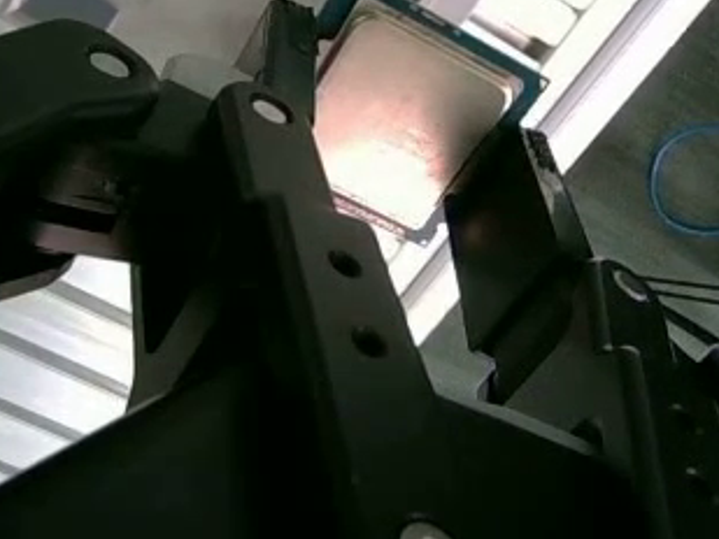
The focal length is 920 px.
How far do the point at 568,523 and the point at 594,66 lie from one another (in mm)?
294

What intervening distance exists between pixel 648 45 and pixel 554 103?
40mm

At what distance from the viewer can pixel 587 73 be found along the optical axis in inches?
13.83

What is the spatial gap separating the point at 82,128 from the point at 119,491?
0.046 m

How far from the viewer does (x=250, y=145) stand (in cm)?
10.0

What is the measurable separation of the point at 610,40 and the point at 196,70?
0.259 meters

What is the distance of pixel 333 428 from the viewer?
7.1 centimetres

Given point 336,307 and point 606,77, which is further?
point 606,77

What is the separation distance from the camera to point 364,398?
75 mm

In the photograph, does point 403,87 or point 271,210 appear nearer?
point 271,210

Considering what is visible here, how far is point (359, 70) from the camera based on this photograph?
0.467 ft

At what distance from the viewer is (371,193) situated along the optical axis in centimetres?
15.5

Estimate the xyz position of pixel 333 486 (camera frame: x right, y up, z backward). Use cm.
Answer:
(-0.2, -1.5, -6.8)

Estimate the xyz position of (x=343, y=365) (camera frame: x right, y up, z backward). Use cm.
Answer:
(-0.1, -0.8, -7.7)

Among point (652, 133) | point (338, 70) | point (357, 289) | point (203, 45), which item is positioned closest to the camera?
point (357, 289)

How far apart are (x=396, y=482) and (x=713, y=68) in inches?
51.89

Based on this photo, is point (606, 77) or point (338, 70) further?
point (606, 77)

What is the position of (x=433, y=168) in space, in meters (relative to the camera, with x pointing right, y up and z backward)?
(0.012, 0.017, -0.153)

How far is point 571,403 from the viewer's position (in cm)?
10.6

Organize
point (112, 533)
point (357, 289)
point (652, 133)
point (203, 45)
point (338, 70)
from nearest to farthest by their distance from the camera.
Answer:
point (112, 533) → point (357, 289) → point (338, 70) → point (203, 45) → point (652, 133)

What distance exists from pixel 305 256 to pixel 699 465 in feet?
0.139

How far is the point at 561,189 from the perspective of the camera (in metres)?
0.141

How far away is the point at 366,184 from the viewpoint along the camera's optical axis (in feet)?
0.506
